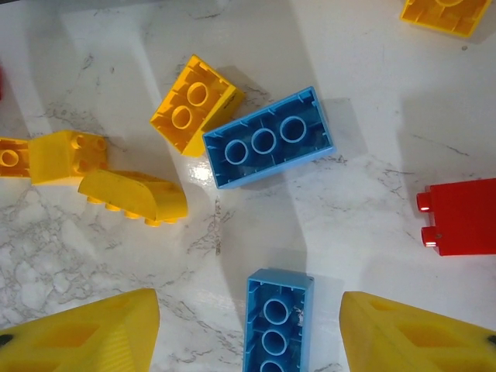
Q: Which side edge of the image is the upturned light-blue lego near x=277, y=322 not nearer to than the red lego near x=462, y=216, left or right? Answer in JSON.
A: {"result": "right"}
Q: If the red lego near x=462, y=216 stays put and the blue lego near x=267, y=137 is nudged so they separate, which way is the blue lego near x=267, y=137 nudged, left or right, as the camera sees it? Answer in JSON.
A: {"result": "left"}
